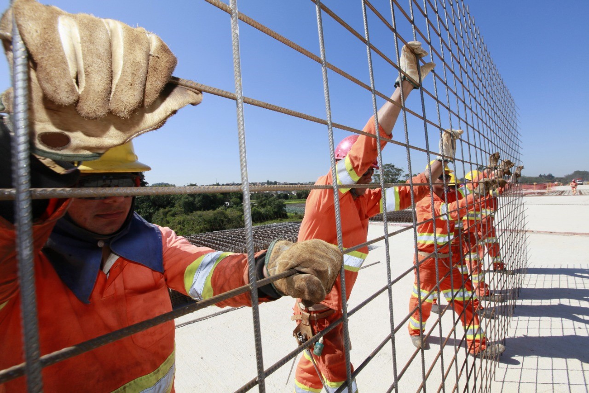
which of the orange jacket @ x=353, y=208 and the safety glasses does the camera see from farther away The orange jacket is the farther one.
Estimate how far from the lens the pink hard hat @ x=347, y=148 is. About 1715 mm from the camera.
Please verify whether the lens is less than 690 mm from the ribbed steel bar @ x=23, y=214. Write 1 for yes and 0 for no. 1
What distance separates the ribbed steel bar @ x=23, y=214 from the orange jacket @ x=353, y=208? It's about 1205 mm.
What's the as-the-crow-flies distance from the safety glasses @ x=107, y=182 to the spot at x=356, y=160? It's about 749 mm.
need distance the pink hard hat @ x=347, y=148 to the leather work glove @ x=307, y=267 Approximately 1154 mm.
